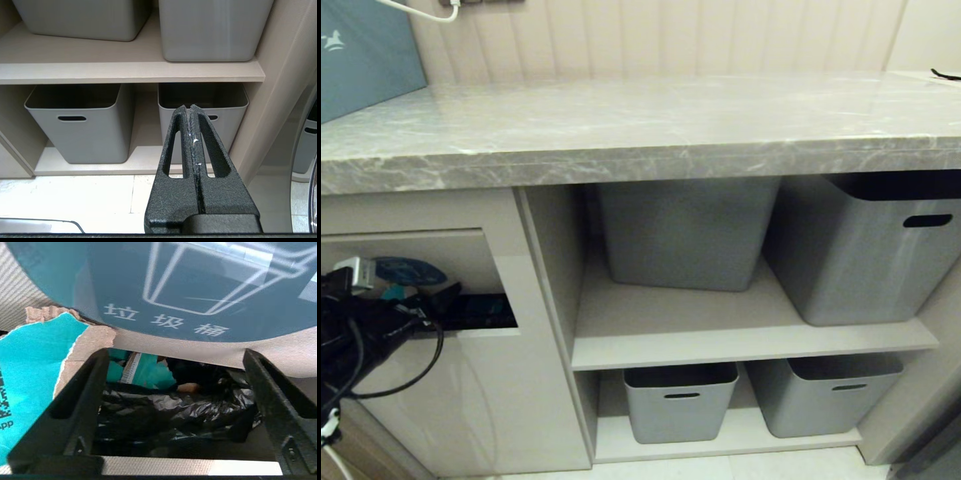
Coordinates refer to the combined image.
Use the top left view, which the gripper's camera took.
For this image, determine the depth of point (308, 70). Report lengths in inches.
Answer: Depth: 16.3 inches.
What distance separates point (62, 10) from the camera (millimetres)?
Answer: Roughly 582 millimetres from the viewpoint.
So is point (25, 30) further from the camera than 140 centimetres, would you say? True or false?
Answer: false
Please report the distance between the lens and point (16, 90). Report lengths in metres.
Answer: It's 0.705 metres away.
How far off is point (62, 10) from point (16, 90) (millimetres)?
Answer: About 306 millimetres apart.
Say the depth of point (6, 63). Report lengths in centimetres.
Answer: The depth is 55.8 centimetres.
